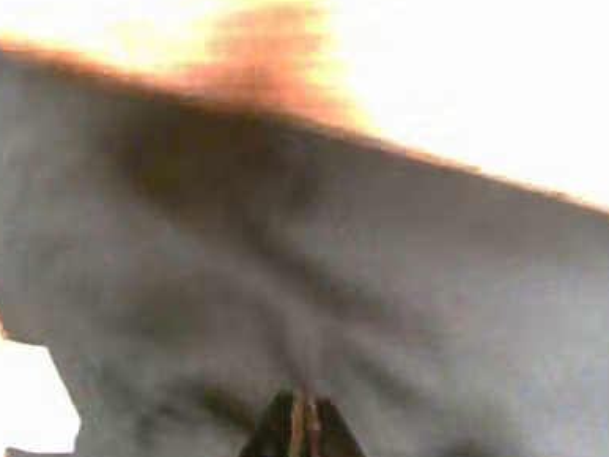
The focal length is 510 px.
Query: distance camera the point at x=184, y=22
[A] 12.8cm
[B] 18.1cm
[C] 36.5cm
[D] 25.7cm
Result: A
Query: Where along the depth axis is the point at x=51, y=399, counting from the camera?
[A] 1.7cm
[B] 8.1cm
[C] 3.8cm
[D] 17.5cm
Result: D
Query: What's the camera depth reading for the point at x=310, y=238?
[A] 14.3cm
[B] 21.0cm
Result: A
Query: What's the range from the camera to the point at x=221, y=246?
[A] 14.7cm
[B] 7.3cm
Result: A
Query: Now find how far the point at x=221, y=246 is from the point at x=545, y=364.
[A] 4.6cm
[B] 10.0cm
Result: B
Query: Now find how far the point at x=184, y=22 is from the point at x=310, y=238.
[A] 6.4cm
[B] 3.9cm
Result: A
